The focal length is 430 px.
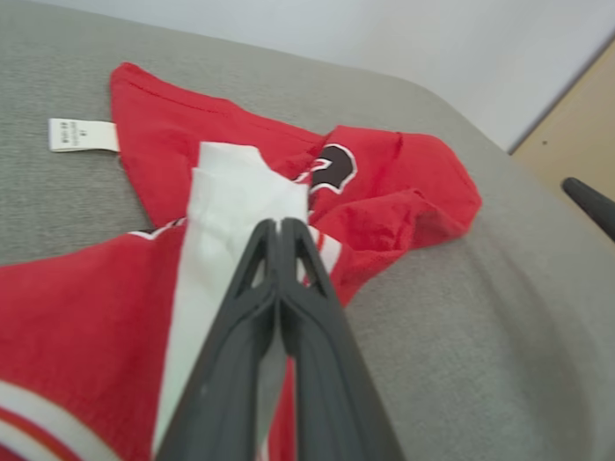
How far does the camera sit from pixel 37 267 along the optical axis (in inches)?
5.86

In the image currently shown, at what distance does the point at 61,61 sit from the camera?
24.5 cm

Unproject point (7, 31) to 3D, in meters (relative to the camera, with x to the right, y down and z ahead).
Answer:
(-0.189, -0.125, 0.241)

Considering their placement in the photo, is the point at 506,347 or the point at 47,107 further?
the point at 506,347

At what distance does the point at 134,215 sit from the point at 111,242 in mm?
28

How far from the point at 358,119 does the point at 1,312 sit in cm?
33.5

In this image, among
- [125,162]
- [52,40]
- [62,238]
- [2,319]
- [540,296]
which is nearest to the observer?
[2,319]

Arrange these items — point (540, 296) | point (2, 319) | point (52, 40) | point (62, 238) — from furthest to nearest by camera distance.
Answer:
1. point (540, 296)
2. point (52, 40)
3. point (62, 238)
4. point (2, 319)

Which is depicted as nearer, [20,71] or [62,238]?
[62,238]

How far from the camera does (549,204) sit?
511mm

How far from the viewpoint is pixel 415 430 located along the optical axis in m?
0.214

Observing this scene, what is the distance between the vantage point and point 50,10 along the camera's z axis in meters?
0.286

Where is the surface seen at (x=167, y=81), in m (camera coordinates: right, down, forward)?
(-0.098, -0.105, 0.286)

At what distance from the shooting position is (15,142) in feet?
0.608

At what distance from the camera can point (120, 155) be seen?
0.691 feet

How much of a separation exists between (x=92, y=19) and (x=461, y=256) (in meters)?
0.335

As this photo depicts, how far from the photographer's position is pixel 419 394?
0.228 m

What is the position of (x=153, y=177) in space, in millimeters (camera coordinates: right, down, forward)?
(-77, -26, 208)

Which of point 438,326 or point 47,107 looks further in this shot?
point 438,326

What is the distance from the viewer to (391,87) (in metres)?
0.533

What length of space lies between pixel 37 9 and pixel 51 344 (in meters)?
0.267

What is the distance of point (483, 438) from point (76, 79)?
0.979ft

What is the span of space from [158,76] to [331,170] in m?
0.139
